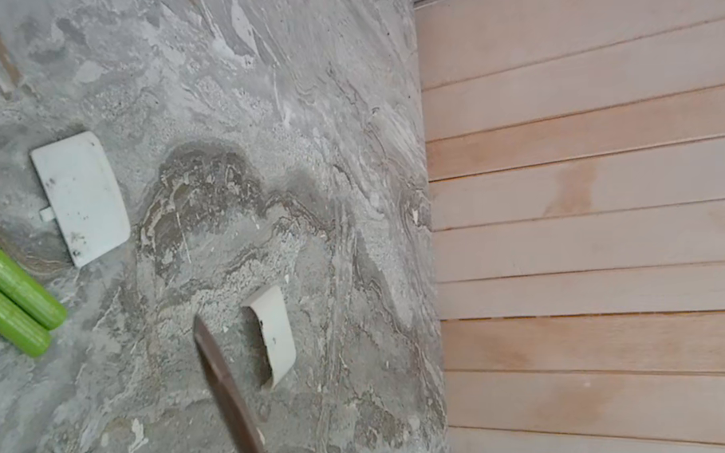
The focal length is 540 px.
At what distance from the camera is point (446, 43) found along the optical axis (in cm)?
78.6

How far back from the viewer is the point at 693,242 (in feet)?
2.236

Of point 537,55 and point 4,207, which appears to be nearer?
point 4,207

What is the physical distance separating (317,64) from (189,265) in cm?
23.0

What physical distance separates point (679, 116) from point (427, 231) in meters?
0.318

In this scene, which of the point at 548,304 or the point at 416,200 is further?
the point at 548,304

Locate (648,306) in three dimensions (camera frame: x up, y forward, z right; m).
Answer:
(-0.090, 0.694, 0.334)

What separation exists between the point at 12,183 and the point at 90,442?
0.105 m

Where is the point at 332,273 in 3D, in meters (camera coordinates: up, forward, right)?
(-0.037, 0.438, -0.028)

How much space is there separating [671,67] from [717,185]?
0.140m

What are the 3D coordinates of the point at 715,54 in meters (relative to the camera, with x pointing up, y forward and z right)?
(0.186, 0.683, 0.400)

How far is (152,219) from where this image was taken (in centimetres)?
25.7

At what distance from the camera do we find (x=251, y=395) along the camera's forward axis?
0.322 metres

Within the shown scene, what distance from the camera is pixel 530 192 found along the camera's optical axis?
2.437 ft

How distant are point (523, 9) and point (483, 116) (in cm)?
14.1

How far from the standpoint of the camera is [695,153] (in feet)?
2.245

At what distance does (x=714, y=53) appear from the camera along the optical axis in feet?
2.240

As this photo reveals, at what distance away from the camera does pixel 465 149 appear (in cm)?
77.2

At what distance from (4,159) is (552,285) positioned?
666 mm

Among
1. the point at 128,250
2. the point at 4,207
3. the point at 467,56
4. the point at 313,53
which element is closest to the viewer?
the point at 4,207

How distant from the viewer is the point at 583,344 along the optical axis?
2.349ft

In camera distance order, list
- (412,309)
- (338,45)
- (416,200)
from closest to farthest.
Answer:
(338,45), (412,309), (416,200)

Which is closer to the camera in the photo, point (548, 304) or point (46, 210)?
point (46, 210)
